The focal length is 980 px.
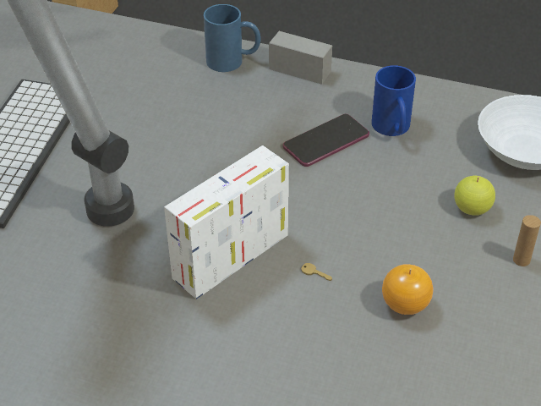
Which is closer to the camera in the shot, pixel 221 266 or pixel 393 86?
pixel 221 266

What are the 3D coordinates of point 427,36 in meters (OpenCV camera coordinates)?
(0.516, -0.546, 3.209)

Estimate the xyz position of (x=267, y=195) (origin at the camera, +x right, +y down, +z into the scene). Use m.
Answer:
(-0.004, -0.011, 1.445)

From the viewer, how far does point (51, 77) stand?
52.38 inches

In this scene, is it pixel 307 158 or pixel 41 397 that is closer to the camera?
pixel 41 397

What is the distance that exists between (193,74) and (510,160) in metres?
0.62

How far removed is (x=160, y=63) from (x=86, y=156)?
45.1 cm

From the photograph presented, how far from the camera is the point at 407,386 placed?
134.2cm

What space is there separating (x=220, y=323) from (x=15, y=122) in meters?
0.58

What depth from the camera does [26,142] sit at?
168.5 centimetres

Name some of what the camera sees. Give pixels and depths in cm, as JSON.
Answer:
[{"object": "phone", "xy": [325, 139], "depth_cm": 170.1}, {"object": "box", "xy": [227, 221], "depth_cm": 140.5}]

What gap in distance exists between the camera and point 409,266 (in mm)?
1414

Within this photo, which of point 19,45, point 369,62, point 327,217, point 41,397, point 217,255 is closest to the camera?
point 41,397

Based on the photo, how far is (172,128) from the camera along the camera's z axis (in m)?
1.74

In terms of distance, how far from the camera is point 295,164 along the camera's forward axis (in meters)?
1.67

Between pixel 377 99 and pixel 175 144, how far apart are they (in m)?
0.36

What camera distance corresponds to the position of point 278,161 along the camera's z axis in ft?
4.73

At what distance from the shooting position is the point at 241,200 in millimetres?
1402
